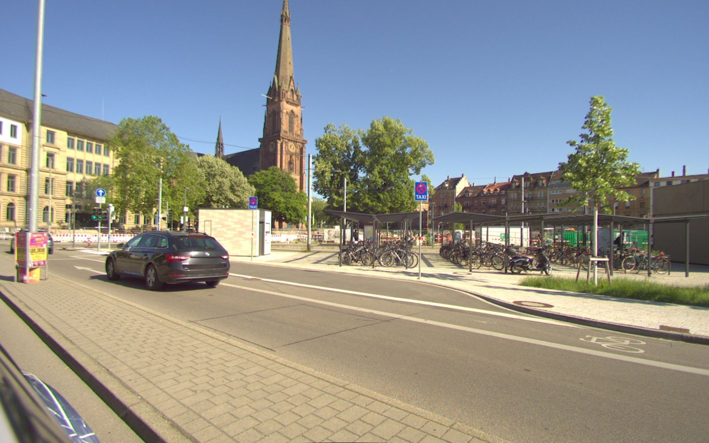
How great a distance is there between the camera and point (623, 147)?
431 inches

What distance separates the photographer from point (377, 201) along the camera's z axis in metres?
64.0

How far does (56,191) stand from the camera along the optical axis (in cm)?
6606

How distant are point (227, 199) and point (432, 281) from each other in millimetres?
64727

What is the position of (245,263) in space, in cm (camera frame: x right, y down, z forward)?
(-510, 206, 1813)

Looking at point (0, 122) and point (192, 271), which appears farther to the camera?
point (0, 122)

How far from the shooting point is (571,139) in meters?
11.7

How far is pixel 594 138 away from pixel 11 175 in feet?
264

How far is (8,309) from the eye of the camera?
6894 millimetres

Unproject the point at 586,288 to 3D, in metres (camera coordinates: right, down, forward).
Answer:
(6.93, 1.93, 10.77)

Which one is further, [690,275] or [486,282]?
[690,275]

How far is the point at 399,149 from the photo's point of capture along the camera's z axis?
203 feet

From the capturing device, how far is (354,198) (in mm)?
60412

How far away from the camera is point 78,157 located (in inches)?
2770

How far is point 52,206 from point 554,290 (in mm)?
80238

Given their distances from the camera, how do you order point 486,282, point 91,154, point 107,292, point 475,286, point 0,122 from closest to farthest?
point 107,292
point 475,286
point 486,282
point 0,122
point 91,154

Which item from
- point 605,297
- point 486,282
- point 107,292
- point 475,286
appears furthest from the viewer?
point 486,282

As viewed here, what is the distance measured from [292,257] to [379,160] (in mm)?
40173

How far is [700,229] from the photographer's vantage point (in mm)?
20413

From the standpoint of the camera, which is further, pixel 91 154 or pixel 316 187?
pixel 91 154

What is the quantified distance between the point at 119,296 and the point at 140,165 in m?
59.9

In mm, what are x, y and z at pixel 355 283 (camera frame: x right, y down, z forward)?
(181, 1903, 11391)

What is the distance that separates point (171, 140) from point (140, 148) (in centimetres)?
513
